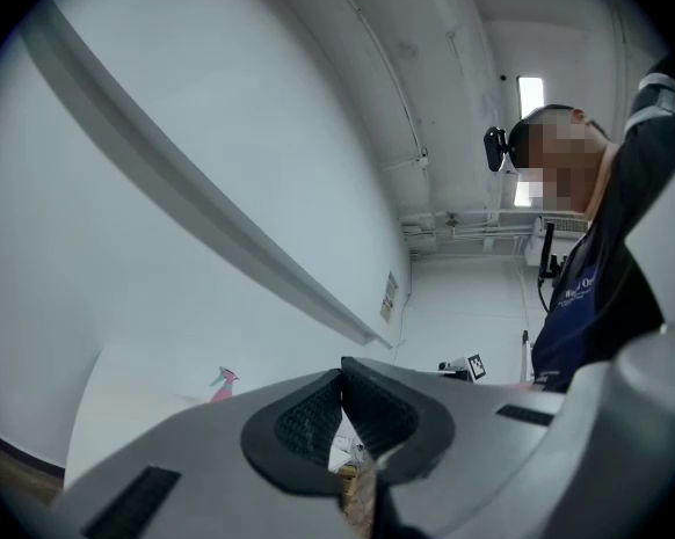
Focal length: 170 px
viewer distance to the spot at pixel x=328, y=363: 1.4 metres
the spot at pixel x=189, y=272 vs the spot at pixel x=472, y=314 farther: The spot at pixel x=472, y=314
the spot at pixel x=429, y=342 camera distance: 2.2 metres
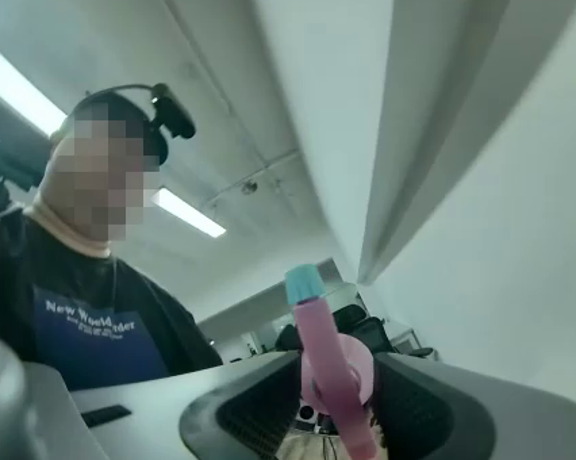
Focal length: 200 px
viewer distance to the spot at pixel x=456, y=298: 0.6 metres
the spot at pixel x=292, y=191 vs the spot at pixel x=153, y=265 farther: The spot at pixel x=153, y=265
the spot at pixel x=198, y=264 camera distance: 4.2 metres
